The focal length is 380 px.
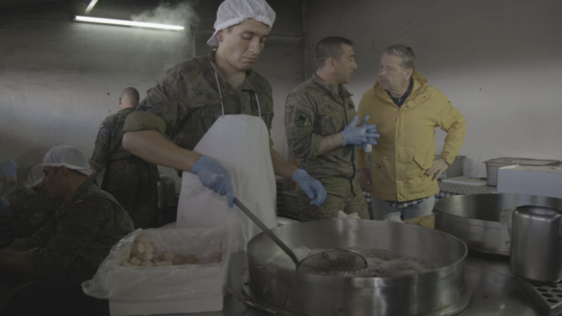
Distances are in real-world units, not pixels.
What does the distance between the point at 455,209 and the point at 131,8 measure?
4494 mm

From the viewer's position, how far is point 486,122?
346cm

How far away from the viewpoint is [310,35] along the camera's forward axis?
5.67 m

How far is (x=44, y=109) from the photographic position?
4.32 metres

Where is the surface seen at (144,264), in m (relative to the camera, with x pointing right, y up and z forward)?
(-0.34, -0.27, 0.97)

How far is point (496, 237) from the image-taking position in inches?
45.9

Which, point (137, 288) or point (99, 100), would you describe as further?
point (99, 100)

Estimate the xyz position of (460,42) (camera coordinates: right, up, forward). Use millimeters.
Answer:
(1680, 1082, 3590)

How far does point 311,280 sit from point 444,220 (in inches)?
27.6

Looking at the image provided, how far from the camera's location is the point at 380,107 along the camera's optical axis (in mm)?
2561

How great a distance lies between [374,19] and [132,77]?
3.02 meters

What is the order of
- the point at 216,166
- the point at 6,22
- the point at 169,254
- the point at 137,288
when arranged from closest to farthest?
the point at 137,288
the point at 169,254
the point at 216,166
the point at 6,22

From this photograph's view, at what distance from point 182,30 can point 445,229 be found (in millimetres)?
4539

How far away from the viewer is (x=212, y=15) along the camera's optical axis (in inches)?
202

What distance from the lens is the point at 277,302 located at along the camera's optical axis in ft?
2.82

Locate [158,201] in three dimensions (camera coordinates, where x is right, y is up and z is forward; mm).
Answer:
(-1339, -469, 4180)

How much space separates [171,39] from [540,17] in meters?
3.95

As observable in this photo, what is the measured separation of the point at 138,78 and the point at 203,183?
3.86m

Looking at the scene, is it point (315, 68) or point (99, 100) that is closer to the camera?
point (99, 100)

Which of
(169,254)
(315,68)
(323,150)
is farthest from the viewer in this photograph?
(315,68)

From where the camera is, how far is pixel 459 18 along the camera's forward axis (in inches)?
140

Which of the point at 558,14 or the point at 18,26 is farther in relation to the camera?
the point at 18,26

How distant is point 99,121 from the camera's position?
459 centimetres
